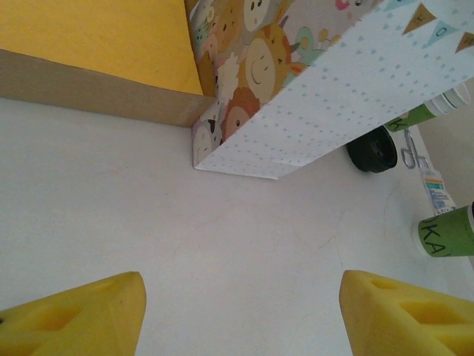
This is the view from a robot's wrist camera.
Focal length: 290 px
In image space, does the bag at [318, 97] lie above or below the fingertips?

above

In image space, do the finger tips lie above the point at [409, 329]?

yes

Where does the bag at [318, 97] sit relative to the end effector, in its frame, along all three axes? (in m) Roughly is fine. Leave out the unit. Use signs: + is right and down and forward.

0.06, -0.03, 0.14

